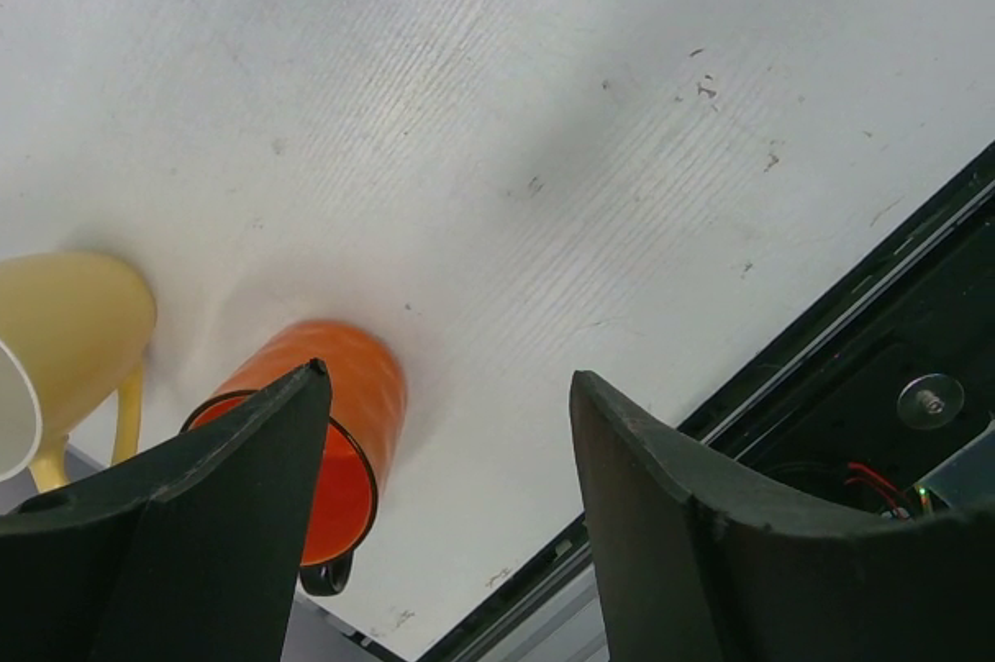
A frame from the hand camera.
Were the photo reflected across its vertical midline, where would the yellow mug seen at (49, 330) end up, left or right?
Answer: right
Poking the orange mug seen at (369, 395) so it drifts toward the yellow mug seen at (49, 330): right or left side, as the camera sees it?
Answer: right
